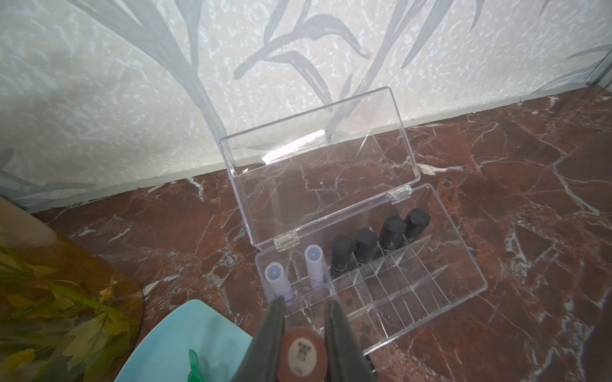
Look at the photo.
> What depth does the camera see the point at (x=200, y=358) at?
221mm or so.
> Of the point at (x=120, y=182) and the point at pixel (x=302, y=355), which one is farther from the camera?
The point at (x=120, y=182), I'd say.
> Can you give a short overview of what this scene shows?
A clear plastic case with its lid open lies on a dark reddish-brown surface, holding a few small dark and pale cylindrical items. Part of a light blue object and some green and yellow leaves behind an amber, see-through surface appear on the left. A pale wall with grey plant shapes runs along the back, and dark gripper fingers reach in from the bottom.
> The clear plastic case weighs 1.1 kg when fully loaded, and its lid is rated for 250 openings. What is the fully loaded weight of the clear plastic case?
The clear plastic case weighs 1.1 kg when fully loaded.
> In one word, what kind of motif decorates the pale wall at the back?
Leaves
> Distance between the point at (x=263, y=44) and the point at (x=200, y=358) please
Roughly 366mm.
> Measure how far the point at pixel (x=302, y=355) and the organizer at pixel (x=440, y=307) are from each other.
Around 230mm.
